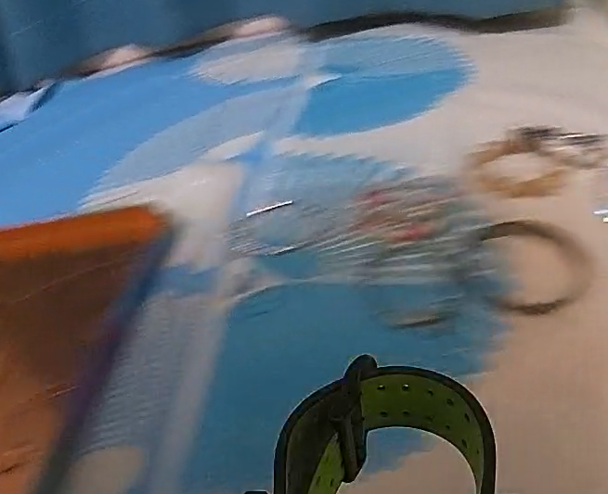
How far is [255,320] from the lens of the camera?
281mm

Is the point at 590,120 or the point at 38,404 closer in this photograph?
the point at 38,404

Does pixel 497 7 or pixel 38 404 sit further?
pixel 497 7

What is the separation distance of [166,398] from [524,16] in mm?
569

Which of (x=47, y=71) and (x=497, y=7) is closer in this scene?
(x=497, y=7)

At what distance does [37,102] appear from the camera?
742mm

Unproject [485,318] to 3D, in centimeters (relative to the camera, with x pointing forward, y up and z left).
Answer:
(24.9, -3.1, -8.2)

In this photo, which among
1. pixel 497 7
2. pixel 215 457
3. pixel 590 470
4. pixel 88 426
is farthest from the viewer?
pixel 497 7

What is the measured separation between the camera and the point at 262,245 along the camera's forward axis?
33.2 centimetres

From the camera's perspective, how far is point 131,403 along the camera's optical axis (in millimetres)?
254

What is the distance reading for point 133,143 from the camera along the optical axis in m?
0.515

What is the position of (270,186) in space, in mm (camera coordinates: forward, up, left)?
(386, 41, 23)

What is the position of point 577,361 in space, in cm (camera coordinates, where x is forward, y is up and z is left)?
(21.8, -4.6, -11.5)

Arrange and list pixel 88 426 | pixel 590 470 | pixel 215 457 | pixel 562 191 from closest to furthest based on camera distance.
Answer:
pixel 590 470
pixel 215 457
pixel 88 426
pixel 562 191

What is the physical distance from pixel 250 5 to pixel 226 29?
0.048m

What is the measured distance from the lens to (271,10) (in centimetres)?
68.4

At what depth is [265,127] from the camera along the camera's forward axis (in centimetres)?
46.8

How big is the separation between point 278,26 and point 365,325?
1.853ft

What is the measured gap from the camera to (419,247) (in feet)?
0.983

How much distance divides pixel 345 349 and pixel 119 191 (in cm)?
26.8

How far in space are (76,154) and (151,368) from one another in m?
0.346

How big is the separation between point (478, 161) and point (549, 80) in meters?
0.168

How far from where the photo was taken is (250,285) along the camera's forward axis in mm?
305
